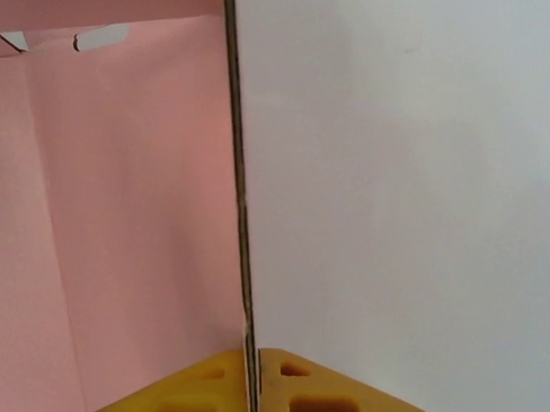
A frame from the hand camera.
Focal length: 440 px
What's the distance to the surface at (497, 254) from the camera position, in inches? approx. 11.0 inches
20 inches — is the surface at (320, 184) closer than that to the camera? yep
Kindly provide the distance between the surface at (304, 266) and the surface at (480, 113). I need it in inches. approx. 5.9 inches
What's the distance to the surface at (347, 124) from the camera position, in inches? approx. 9.7 inches
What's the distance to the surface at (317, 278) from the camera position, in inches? approx. 9.3 inches
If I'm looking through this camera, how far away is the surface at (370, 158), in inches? approx. 9.8 inches
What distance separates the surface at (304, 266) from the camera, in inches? approx. 9.2 inches
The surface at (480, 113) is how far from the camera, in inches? approx. 11.0 inches
